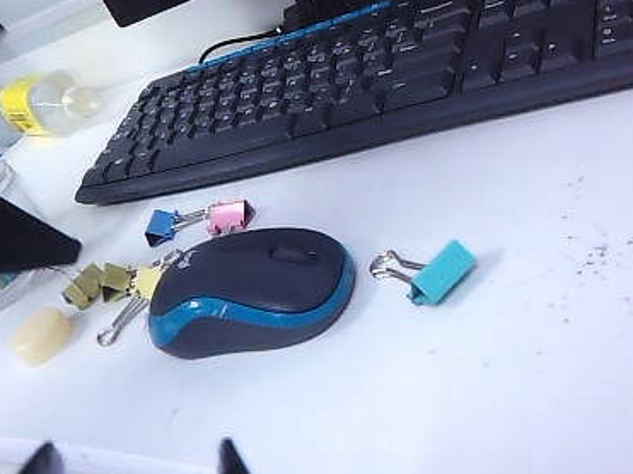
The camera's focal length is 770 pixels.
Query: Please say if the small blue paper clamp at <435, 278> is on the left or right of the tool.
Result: Right.
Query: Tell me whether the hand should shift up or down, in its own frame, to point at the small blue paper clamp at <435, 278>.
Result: Down.
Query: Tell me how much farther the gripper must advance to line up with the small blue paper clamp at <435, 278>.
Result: Roughly 6.5 inches.
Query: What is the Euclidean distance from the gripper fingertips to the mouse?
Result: Roughly 8.9 inches.
